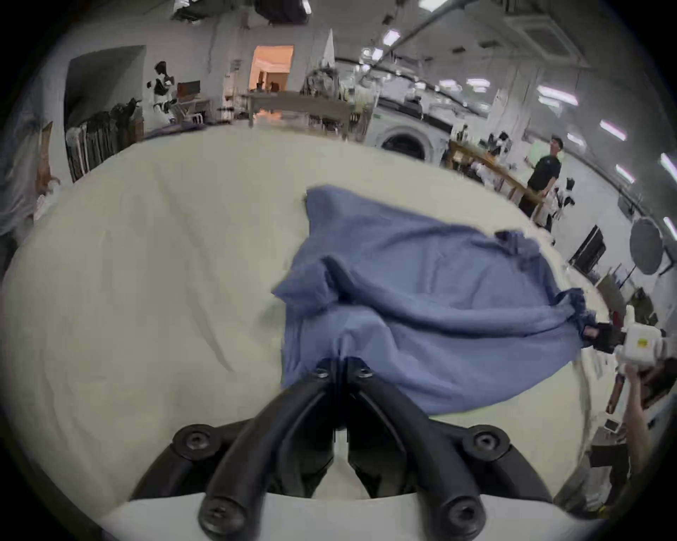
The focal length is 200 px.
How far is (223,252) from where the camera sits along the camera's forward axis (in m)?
0.182

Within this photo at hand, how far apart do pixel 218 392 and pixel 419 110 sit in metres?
1.567

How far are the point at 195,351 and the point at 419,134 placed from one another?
1.547 meters

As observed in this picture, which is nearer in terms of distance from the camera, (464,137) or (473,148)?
(473,148)

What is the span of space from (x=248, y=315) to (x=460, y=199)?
64.9 centimetres

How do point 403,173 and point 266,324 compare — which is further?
point 403,173

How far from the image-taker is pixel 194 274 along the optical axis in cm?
15.6

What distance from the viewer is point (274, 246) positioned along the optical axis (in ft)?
0.668

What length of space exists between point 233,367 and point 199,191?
10.40 inches

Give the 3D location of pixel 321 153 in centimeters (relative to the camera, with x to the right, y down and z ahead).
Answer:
(-4.9, -32.5, 48.9)

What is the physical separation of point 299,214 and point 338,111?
4.376 ft

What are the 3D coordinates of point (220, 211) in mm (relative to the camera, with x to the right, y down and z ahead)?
(-151, -77, 221)

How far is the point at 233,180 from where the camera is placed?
0.282m

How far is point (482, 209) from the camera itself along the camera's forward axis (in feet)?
1.770

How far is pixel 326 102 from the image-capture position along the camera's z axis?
101.4 centimetres

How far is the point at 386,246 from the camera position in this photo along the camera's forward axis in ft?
0.799

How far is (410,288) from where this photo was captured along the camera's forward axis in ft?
0.689

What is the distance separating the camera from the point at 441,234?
0.295m

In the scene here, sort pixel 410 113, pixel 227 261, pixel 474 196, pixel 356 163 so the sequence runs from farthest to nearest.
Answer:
pixel 410 113, pixel 474 196, pixel 356 163, pixel 227 261

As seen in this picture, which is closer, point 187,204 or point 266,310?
point 266,310

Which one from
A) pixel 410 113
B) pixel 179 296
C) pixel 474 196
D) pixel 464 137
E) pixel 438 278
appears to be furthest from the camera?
pixel 464 137

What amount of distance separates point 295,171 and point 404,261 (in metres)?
0.270

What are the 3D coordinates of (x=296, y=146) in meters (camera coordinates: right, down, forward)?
(-0.124, -0.361, 0.500)
